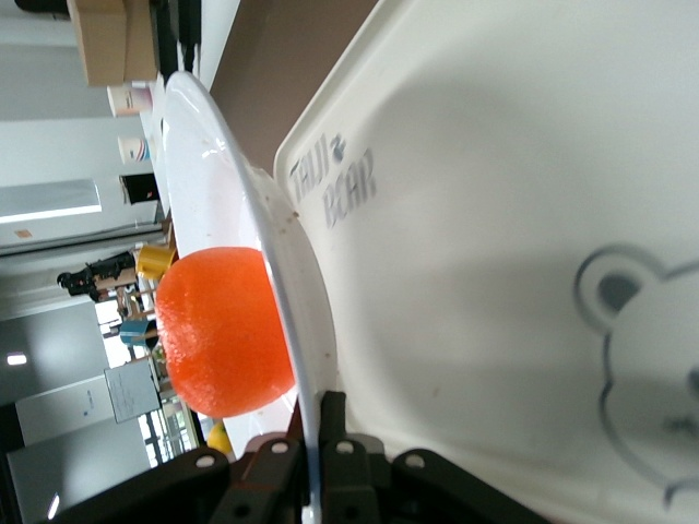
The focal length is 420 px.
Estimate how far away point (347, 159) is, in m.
0.288
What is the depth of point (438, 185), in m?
0.220
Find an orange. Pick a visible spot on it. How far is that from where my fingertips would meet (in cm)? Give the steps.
Where the fingertips would meet: at (324, 417), depth ~ 16.4 cm
Orange: at (220, 324), depth ~ 19.0 cm
Forward = object depth - fingertip depth = 19.0 - 16.4 = 2.6 cm
Right of the fingertips ~ -4.9 cm
Down from the fingertips ~ -3.2 cm
Total distance = sqrt(forward**2 + right**2 + down**2) = sqrt(2.6**2 + (-4.9)**2 + (-3.2)**2) = 6.4 cm
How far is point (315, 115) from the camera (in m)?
0.309
